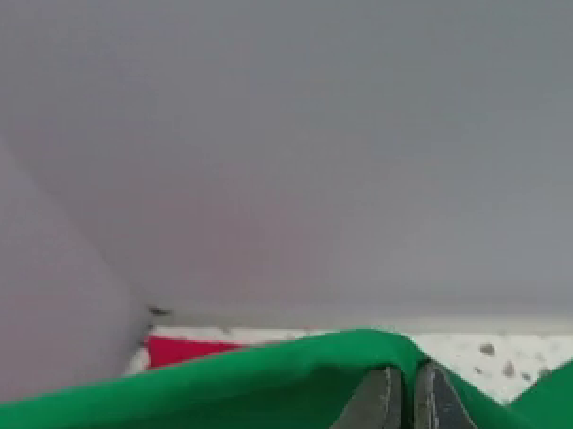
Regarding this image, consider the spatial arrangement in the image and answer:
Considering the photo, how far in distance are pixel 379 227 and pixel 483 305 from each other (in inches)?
6.06

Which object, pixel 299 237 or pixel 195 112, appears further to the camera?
pixel 299 237

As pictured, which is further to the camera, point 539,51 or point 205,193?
point 205,193

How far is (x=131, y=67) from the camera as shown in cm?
79.0

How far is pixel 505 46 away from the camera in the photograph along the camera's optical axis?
59.1cm

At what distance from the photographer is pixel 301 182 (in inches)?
31.73

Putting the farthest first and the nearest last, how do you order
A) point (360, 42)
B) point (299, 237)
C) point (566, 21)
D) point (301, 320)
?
1. point (301, 320)
2. point (299, 237)
3. point (360, 42)
4. point (566, 21)

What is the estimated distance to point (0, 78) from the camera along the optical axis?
0.892m

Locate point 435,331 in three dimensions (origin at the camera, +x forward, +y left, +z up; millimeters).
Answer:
(849, -174, -136)

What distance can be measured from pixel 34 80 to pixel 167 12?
0.224 meters

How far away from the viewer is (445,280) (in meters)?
0.825

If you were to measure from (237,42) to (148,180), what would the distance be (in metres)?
0.266

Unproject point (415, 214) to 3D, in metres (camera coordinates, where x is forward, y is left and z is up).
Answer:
(0.768, -0.134, 0.000)

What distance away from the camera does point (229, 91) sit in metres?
0.755

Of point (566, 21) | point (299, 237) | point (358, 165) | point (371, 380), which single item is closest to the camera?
point (371, 380)

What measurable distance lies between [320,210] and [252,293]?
22.2cm

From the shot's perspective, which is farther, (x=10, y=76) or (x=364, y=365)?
(x=10, y=76)

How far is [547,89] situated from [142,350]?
708 millimetres

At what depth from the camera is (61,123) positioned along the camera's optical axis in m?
0.907

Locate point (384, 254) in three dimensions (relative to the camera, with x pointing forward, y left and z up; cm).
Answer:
(83.3, -11.1, -4.5)

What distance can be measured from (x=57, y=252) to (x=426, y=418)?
993 mm

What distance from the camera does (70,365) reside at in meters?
1.047

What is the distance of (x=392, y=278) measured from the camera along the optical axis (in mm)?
859
